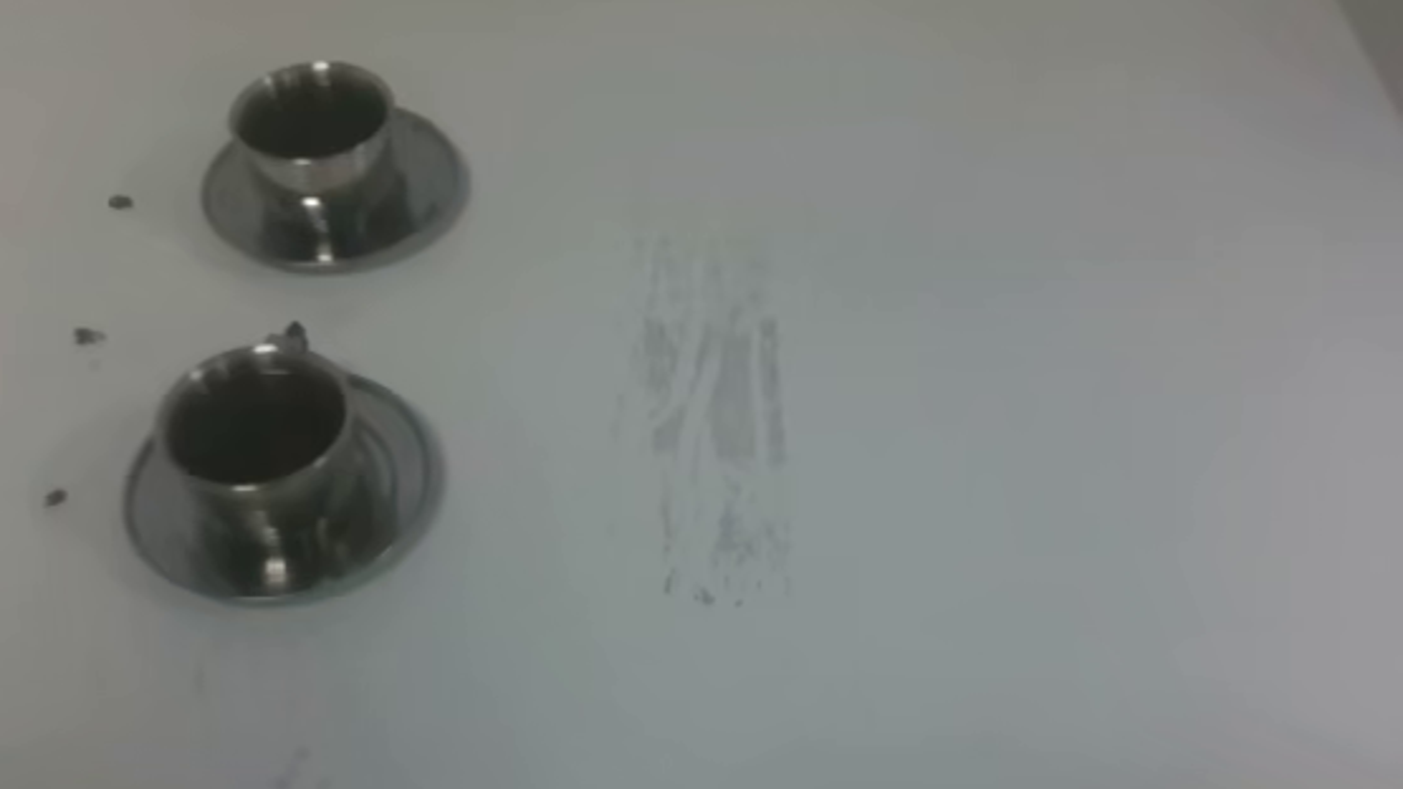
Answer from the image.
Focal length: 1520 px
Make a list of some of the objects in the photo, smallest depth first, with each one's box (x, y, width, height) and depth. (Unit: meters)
metal cup: [154, 336, 207, 258]; 0.457 m
metal saucer: [124, 377, 318, 227]; 0.467 m
metal cup: [230, 61, 164, 141]; 0.552 m
metal saucer: [202, 109, 266, 164]; 0.557 m

